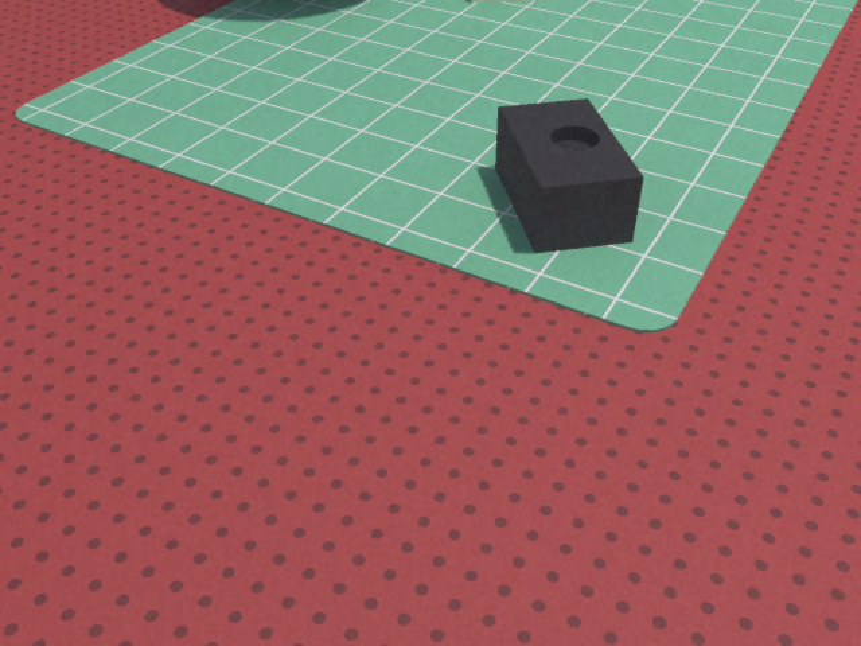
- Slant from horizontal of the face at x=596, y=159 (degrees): 0
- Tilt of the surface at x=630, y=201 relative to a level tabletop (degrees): 90
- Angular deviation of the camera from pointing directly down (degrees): 49
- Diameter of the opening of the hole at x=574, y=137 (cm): 2
